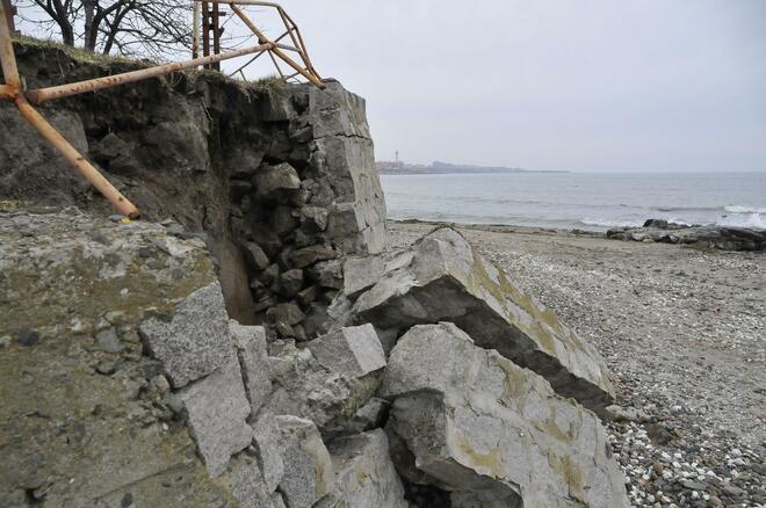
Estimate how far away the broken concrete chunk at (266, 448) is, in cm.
241.8
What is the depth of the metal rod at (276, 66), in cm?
690.6
